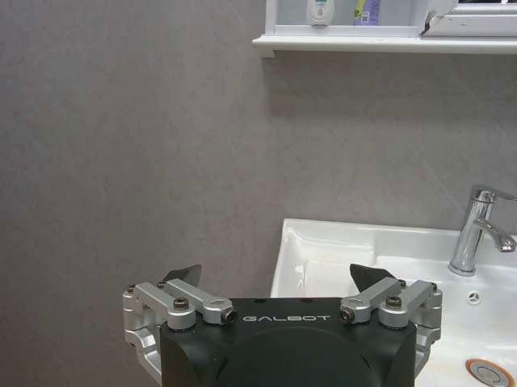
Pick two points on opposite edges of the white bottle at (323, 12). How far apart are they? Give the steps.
Actual size ≈ 4.8 cm
Edge pixels: (307, 12), (334, 12)
Size in pixels = 334 − 307 = 27 px
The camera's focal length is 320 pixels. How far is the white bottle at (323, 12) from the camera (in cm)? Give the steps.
Distance = focal length × actual size / size in pixels = 320 × 4.8 / 27 = 56.9 cm
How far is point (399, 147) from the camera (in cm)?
69.3
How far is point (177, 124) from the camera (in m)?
0.74
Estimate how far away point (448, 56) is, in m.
0.63
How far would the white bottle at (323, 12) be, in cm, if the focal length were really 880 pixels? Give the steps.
Distance = focal length × actual size / size in pixels = 880 × 4.8 / 27 = 156.4 cm
